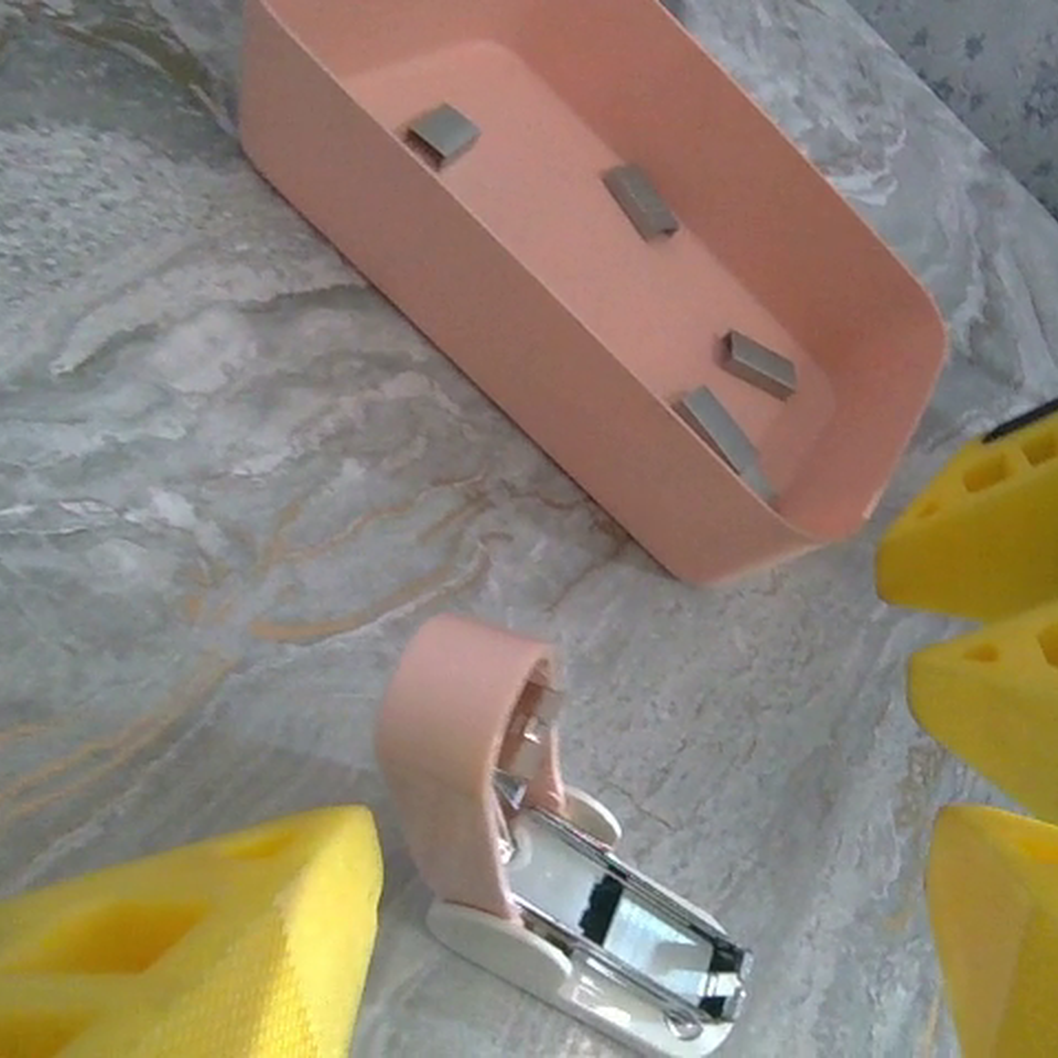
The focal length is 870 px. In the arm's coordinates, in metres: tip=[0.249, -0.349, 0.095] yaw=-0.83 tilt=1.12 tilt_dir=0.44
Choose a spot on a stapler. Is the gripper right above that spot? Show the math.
Stapler: pixel (466, 739)
Where the gripper would land: (466, 927)
Error right in the image: about -0.018 m
Error up in the image: about 0.013 m
Image right, in the arm's axes = (cos(yaw), sin(yaw)) = (cos(-0.83), sin(-0.83)) = (0.675, -0.738)
Image up, in the arm's axes = (-sin(yaw), cos(yaw)) = (0.738, 0.675)
Move = error right * image right + error up * image up = -0.018 * (0.675, -0.738) + 0.013 * (0.738, 0.675) = (-0.003, 0.022) m
Goal = tip + move = (0.249, -0.349) + (-0.003, 0.022) = (0.246, -0.327) m
Distance to move = sqrt((-0.003)^2 + 0.022^2) = 0.022 m
Lined up (within 0.02 m)? 0.022 >= 0.02, so no
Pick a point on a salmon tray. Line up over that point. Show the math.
Salmon tray: pixel (479, 289)
Where the gripper would land: (466, 927)
Error right in the image: about -0.017 m
Error up in the image: about 0.122 m
Image right, in the arm's axes = (cos(yaw), sin(yaw)) = (cos(-0.83), sin(-0.83)) = (0.675, -0.738)
Image up, in the arm's axes = (-sin(yaw), cos(yaw)) = (0.738, 0.675)
Move = error right * image right + error up * image up = -0.017 * (0.675, -0.738) + 0.122 * (0.738, 0.675) = (0.079, 0.095) m
Goal = tip + move = (0.249, -0.349) + (0.079, 0.095) = (0.328, -0.254) m
Distance to move = sqrt(0.079^2 + 0.095^2) = 0.124 m
Lined up before the move (within 0.02 m)? 0.124 >= 0.02, so no
